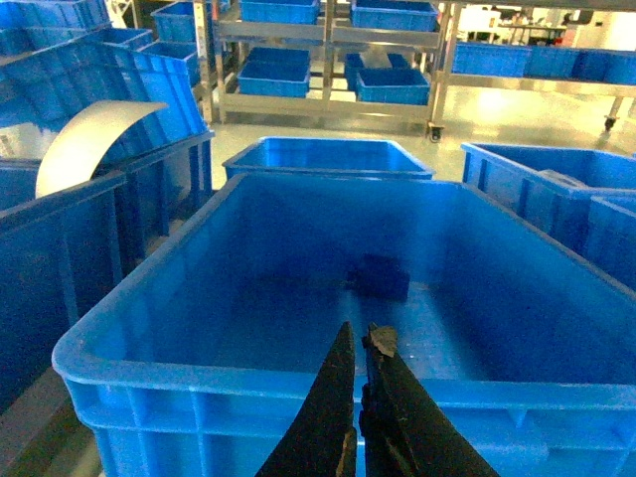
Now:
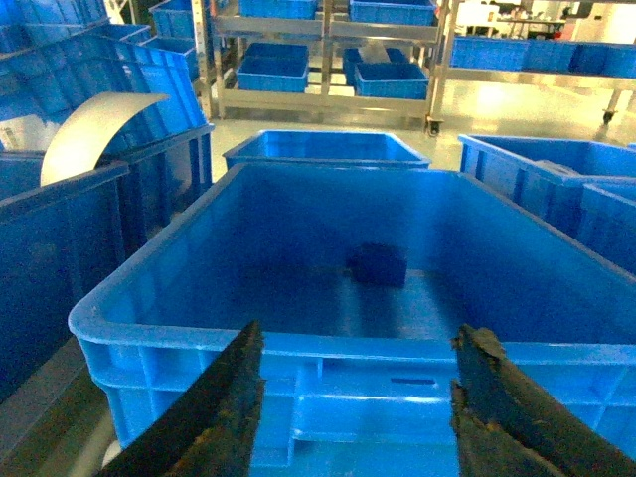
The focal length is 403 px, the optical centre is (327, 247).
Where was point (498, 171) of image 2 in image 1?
[501, 181]
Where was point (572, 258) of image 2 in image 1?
[585, 280]
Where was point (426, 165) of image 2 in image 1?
[430, 176]
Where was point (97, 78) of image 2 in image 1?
[95, 85]
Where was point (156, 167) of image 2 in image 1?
[155, 175]
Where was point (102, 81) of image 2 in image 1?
[100, 89]
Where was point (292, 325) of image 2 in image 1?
[292, 341]
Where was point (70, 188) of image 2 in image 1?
[65, 199]
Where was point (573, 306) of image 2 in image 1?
[586, 330]
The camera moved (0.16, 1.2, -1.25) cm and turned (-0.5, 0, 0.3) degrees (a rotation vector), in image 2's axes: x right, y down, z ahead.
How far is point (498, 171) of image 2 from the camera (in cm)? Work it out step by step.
Match in image 1: (501, 181)
Lens distortion: small
Corrected for the turn = (501, 181) rotated by (0.5, 0, -0.3) degrees = (501, 176)
Parallax in y = 176 - 171 = 5 px, too small to triangulate
Estimated depth ~ 77.3 cm
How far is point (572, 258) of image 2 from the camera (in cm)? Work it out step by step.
Match in image 1: (585, 280)
Lens distortion: small
Corrected for the turn = (585, 280) rotated by (0.5, 0, -0.3) degrees = (585, 275)
Parallax in y = 275 - 258 = 17 px
Pixels from centre = 275 - 247 = 28 px
Depth = (focal length * move down - pixels from centre * move ahead) / parallax = (403 * 1.2 - 28 * (-1.25)) / 17 = (483.6 - (-35)) / 17 = 518.6 / 17 = 30.5 cm
